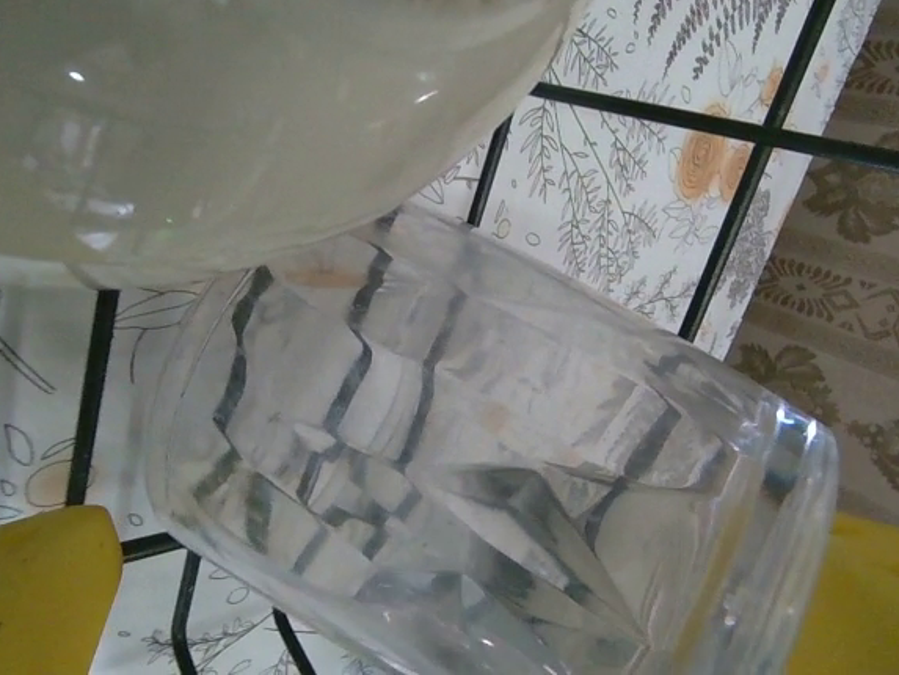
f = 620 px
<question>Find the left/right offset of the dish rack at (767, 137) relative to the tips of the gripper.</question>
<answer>Around 0.075 metres right.</answer>
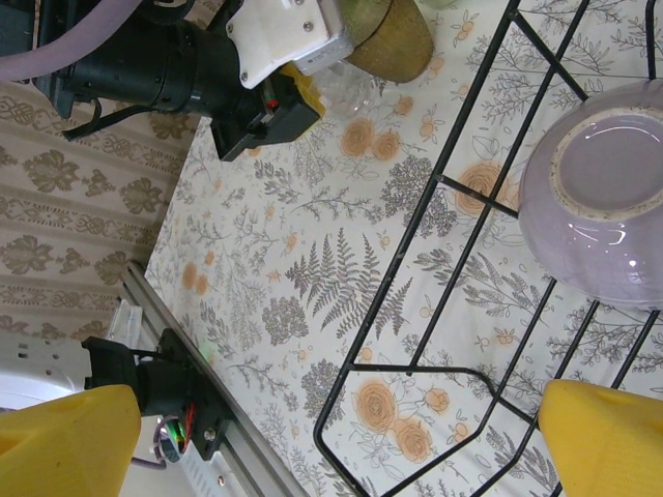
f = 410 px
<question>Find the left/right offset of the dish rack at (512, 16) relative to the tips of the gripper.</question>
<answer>Around 0.084 metres right.</answer>
